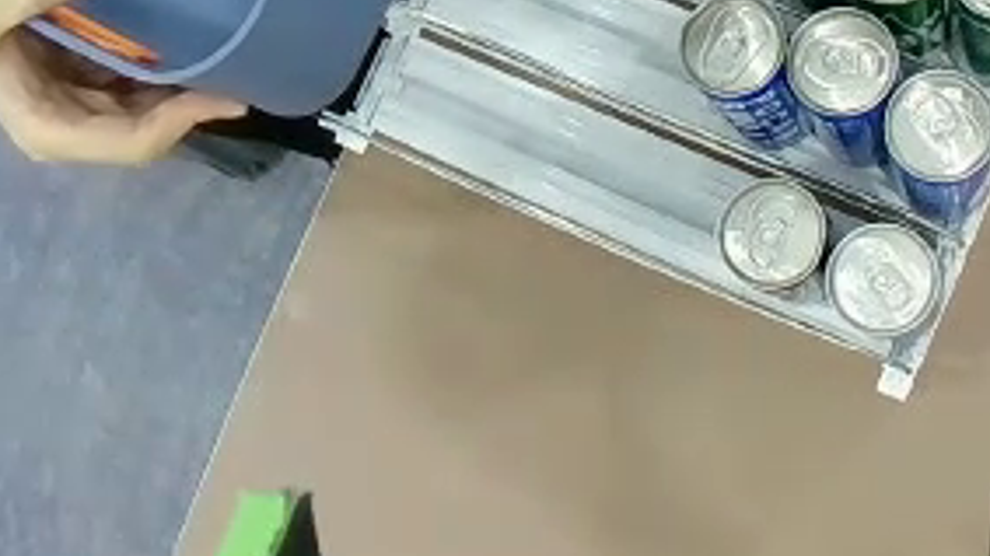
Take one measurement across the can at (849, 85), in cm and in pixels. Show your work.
Physical span: about 4.6 cm
Endpoints: (789, 72), (887, 94)
Span in the image = sqrt((887 - 789)^2 + (94 - 72)^2) = 100 px
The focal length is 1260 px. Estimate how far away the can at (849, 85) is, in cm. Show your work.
Distance = focal length * physical span / span in the image = 1260 * 4.6 / 100 = 58.0 cm
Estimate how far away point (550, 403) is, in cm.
71.4
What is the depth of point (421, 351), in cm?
73.8
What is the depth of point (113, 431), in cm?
176.1
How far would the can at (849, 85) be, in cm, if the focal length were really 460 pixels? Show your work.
Distance = focal length * physical span / span in the image = 460 * 4.6 / 100 = 21.2 cm
